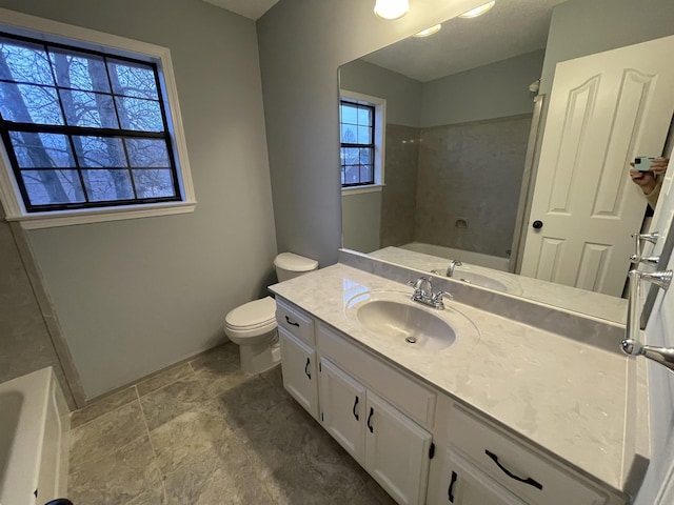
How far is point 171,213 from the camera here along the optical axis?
1.86m

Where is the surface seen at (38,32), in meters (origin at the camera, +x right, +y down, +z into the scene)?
(-1.44, -1.07, 1.33)

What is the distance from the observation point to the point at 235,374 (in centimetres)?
200

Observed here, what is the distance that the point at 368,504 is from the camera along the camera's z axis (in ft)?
3.98

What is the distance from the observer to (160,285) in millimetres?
1918

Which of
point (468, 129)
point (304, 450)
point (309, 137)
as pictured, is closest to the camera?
point (468, 129)

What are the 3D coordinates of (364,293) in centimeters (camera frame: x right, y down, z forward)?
(14, 21, 140)

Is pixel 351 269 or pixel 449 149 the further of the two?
pixel 351 269

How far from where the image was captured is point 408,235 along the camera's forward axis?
1494 mm

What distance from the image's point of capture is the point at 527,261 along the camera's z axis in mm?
1095

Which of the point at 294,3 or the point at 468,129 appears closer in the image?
the point at 468,129

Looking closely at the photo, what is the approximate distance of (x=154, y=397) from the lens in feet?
5.94

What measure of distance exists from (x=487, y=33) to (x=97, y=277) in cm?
235

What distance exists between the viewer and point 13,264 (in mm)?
1402

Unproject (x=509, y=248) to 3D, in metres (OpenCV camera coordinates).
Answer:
(0.71, -0.02, 1.14)

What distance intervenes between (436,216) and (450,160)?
0.86ft

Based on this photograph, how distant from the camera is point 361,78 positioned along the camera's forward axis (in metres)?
1.47

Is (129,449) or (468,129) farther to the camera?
(129,449)

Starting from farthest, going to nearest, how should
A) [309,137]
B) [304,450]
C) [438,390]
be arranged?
[309,137]
[304,450]
[438,390]

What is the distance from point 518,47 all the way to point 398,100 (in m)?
0.52

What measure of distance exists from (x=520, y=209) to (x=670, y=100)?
0.45 meters

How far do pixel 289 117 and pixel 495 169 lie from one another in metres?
1.41

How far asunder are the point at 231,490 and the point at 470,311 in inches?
53.8
